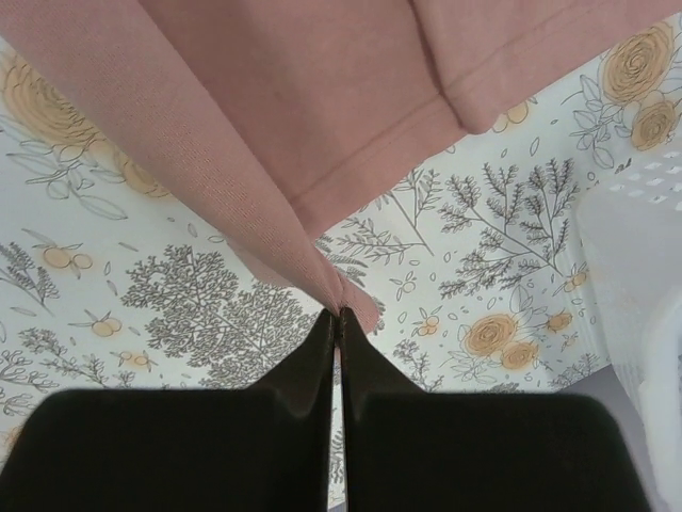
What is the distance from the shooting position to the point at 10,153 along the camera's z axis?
0.171 meters

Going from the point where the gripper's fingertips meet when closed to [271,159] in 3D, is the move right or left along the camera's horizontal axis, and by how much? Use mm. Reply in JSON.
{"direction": "left", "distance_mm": 31}

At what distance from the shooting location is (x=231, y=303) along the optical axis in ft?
0.775

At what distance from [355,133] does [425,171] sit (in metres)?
0.044

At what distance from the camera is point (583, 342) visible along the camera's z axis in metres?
0.328

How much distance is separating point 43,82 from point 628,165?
0.971 ft

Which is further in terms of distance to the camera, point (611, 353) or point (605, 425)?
point (611, 353)

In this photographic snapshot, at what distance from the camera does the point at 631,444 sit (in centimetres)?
33.1

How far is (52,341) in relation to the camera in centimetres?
22.5

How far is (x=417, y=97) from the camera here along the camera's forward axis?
194 mm

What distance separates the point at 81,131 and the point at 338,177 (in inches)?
4.44

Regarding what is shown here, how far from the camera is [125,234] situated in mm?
201

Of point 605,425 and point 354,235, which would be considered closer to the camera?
point 605,425

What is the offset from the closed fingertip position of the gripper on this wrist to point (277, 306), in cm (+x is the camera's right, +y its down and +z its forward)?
(-3.6, 0.8, 9.5)

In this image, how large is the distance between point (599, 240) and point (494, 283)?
68 mm

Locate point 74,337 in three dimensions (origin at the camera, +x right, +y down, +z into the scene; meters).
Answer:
(-0.146, 0.042, 0.226)

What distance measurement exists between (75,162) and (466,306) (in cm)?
23.3

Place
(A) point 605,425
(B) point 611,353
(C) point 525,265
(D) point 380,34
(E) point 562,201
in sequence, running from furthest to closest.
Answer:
(B) point 611,353 > (C) point 525,265 > (E) point 562,201 > (D) point 380,34 > (A) point 605,425

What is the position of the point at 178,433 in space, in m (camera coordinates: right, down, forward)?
(-0.012, 0.013, 0.032)

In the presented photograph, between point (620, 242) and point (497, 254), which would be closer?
point (620, 242)

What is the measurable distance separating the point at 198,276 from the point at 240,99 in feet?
0.311

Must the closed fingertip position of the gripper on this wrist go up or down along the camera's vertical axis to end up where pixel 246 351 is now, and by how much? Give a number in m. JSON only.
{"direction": "down", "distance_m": 0.037}

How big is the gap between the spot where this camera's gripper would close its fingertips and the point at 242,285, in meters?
0.098

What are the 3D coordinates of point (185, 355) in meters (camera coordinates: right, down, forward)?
(-0.093, 0.057, 0.250)

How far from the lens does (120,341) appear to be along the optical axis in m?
0.235

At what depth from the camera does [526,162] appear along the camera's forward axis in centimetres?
22.7

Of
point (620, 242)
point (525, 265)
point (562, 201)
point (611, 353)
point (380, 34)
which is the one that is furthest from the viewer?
point (611, 353)
